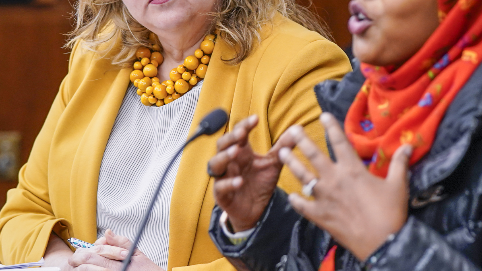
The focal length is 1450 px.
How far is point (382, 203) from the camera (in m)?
1.581
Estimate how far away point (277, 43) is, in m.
2.272
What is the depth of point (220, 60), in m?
2.265
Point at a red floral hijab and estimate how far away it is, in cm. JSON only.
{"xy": [468, 10], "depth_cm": 168.2}
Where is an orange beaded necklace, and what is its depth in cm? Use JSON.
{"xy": [175, 75], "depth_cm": 229.8}
